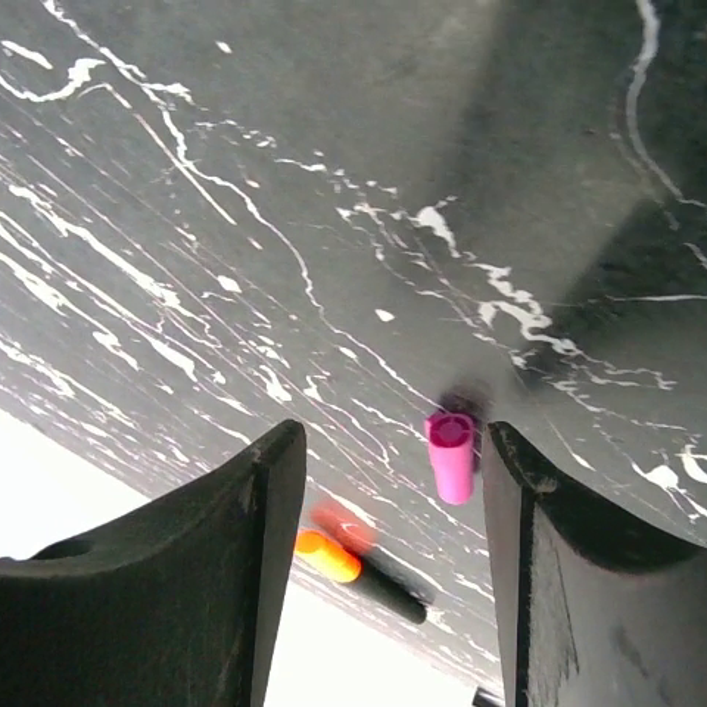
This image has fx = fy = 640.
### Would pushing the pen located at (315, 548) toward the gripper mean moving it leftward in the camera's view?
no

### If a ripple spread out evenly in all directions from the camera, which object would it pass first, the pen located at (315, 548) or the magenta cap located at (451, 426)?
the magenta cap

### If the photo were flipped upside down, which of the pen located at (315, 548) or the magenta cap located at (451, 426) would end up nearer the bottom edge?
the magenta cap

### From the camera's view, which side of the pen located at (315, 548) should I push, left or right, to slide it toward the magenta cap located at (451, 426)?
left

### Would it be incorrect to say the magenta cap located at (451, 426) sits farther from the lens than the pen located at (315, 548)?
yes

